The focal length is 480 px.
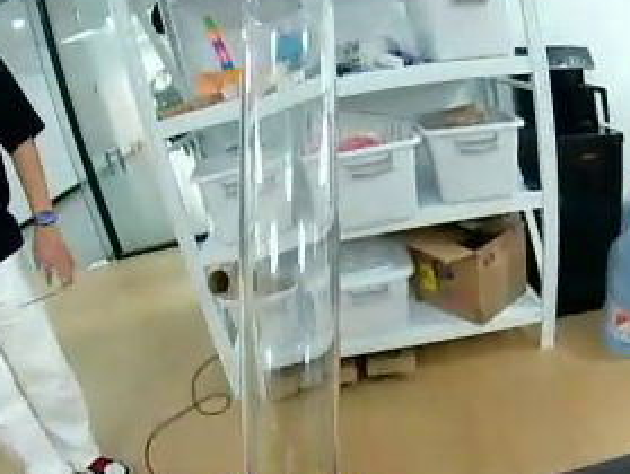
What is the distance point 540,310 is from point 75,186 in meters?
3.302

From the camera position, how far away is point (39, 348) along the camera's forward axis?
1.181m

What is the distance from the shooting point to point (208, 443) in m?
1.484

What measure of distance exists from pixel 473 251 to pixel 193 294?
5.571ft

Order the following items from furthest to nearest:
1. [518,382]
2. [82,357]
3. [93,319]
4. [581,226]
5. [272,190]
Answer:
1. [93,319]
2. [82,357]
3. [581,226]
4. [518,382]
5. [272,190]

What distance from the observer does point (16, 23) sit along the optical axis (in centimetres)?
286.9

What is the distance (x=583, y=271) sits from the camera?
63.76 inches

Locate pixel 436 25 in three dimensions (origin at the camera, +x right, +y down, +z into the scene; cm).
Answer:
(33.1, -59.2, 119.9)

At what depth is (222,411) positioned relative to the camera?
162.9 cm

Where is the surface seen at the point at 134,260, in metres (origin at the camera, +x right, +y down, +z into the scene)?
(-1.346, 0.150, 3.397)

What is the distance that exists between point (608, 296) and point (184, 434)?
160.1cm

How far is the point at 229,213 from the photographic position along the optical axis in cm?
138.3

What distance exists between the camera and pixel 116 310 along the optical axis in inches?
104.10

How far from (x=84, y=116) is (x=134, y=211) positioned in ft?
2.703

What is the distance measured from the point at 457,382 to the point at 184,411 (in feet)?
3.300

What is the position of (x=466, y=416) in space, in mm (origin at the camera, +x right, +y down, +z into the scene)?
(474, 544, 1352)

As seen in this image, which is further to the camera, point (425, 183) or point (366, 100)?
point (366, 100)

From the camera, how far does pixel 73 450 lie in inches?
50.92

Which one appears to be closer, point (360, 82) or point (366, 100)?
point (360, 82)

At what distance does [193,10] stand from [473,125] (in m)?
1.087

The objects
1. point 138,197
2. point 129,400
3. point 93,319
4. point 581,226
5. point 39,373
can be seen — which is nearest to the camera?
point 39,373

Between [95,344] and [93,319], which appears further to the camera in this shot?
[93,319]

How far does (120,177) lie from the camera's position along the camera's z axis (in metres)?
3.319
